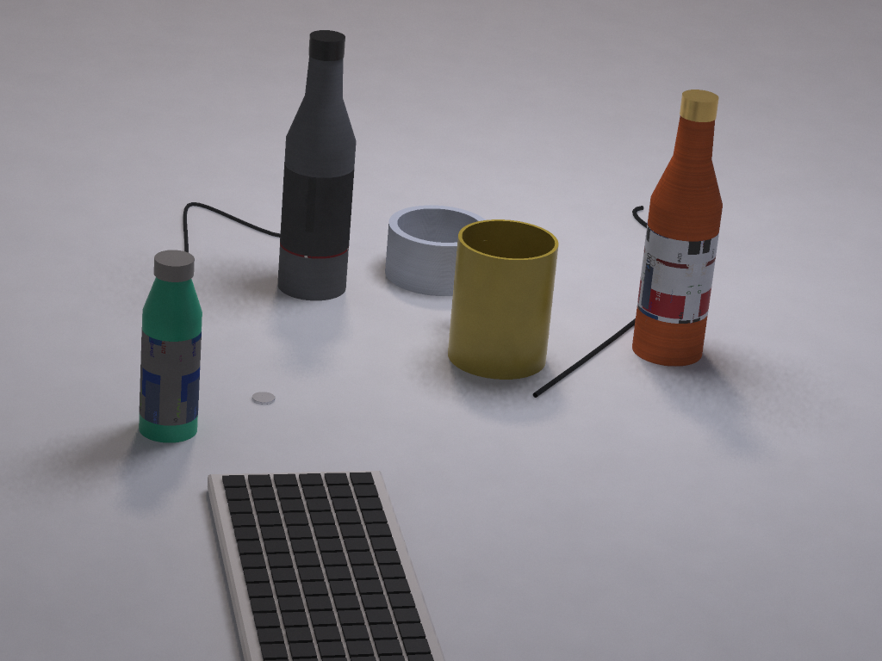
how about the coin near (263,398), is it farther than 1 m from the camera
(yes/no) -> Yes.
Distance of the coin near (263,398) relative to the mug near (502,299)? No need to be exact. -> Best guess: 0.2 m.
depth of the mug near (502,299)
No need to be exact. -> 2.0 m or so.
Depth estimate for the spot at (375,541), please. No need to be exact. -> About 1.8 m.
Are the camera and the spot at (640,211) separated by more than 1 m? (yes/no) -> Yes.
